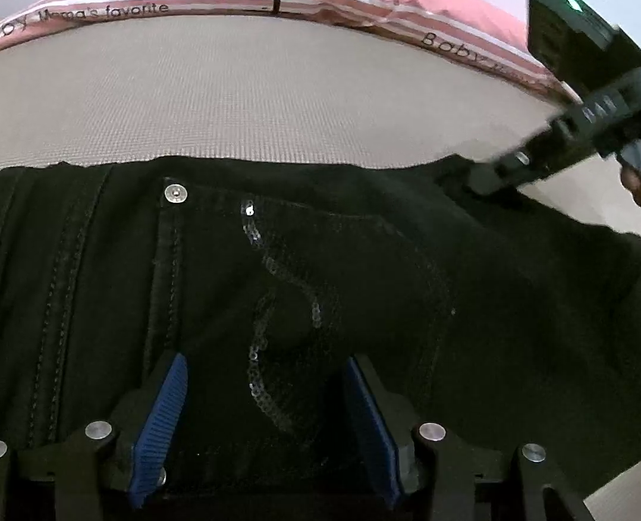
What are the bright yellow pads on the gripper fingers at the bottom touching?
The pads on those gripper fingers are blue, not yellow, and they are at the dark garment.
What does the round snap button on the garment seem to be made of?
Shiny metal
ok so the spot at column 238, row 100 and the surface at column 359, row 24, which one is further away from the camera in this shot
The surface at column 359, row 24.
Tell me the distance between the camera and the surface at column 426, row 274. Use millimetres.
163 mm.
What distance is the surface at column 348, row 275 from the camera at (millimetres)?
151 mm.
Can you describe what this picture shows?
A gripper with two fingers is at a dark garment with a snap and a curved line of sequins, lying on a light beige textured surface, with another black device at the upper right and pink striped fabric behind.
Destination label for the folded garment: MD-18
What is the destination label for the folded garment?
MD-18
